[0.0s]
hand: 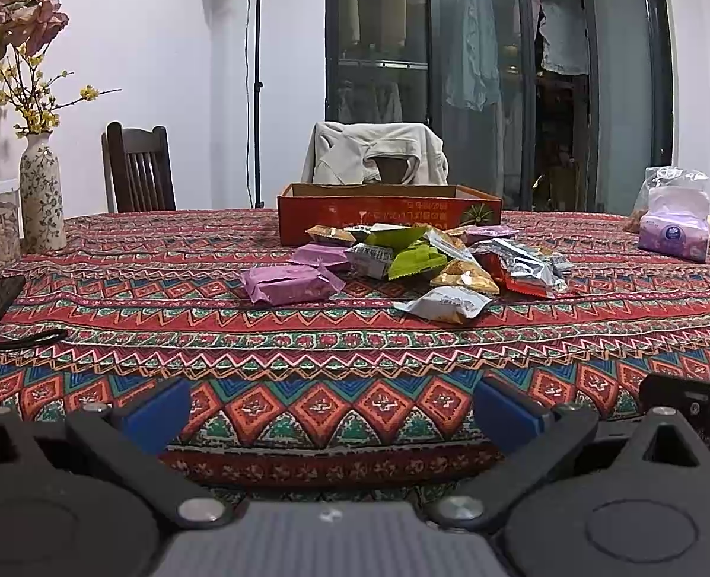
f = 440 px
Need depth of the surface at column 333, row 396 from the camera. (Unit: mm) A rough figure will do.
I'd estimate 251 mm.
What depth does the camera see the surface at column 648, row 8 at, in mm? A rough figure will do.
About 2016 mm.
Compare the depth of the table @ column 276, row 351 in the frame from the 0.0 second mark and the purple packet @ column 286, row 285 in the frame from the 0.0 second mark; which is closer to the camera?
The table is closer.
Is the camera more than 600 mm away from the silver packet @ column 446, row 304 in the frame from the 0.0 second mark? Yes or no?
No.
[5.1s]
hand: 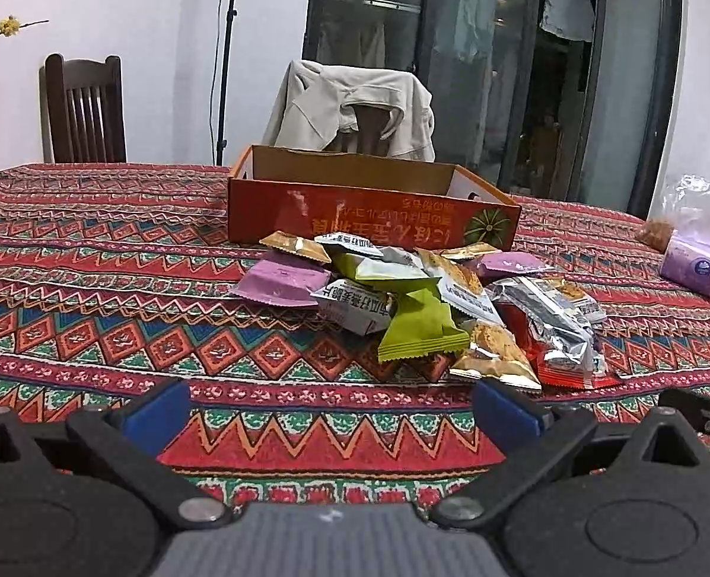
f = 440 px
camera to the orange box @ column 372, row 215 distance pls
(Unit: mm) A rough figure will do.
The orange box @ column 372, row 215 sits about 450 mm away.
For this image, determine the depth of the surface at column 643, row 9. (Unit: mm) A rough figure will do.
Roughly 1869 mm from the viewpoint.
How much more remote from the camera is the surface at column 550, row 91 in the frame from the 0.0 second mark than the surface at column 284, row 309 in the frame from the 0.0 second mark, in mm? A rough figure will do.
The surface at column 550, row 91 in the frame from the 0.0 second mark is farther by 2487 mm.
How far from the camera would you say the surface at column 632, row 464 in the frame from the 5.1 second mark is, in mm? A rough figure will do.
66 mm from the camera.
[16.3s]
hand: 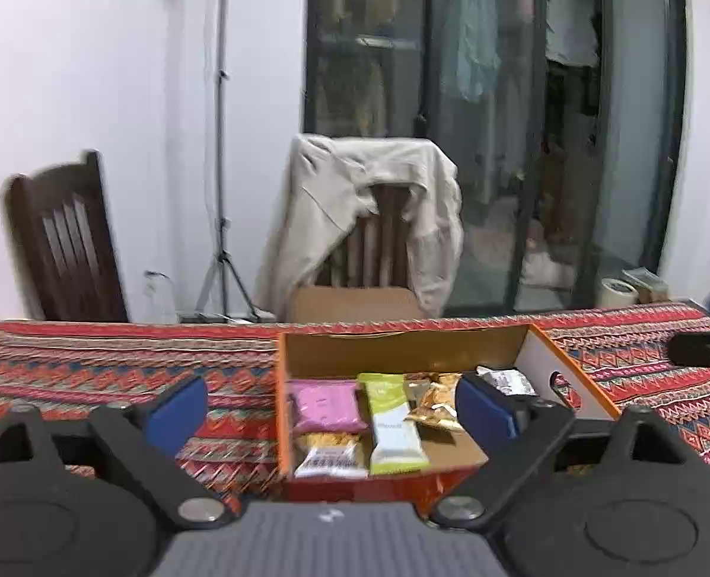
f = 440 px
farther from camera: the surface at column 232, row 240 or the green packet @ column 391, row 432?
The surface at column 232, row 240 is the farther one.
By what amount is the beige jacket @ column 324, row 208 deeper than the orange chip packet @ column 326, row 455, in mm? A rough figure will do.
Estimated 843 mm.
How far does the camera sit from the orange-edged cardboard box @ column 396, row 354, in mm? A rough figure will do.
522 mm from the camera.
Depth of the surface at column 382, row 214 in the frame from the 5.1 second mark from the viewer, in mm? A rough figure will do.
About 452 mm.
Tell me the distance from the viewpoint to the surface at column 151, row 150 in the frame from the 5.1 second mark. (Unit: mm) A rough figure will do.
1557 mm.
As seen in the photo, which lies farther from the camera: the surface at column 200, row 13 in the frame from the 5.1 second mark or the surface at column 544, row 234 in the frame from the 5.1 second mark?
The farther one is the surface at column 200, row 13 in the frame from the 5.1 second mark.
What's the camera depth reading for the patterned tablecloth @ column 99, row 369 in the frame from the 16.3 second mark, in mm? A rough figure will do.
I'd estimate 492 mm.
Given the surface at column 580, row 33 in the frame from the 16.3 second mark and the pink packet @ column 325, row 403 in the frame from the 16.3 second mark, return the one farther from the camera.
The farther one is the surface at column 580, row 33 in the frame from the 16.3 second mark.
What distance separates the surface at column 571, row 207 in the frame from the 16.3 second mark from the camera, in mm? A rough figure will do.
2350 mm.
